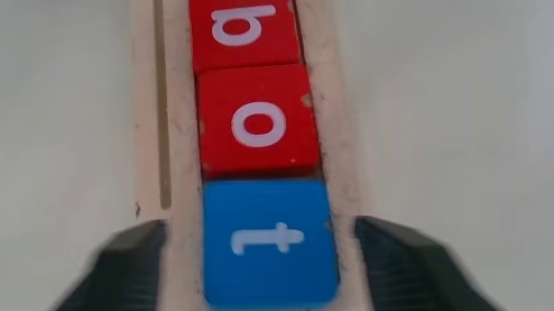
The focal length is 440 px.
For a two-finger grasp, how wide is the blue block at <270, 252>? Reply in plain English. Roughly 2.9 cm.
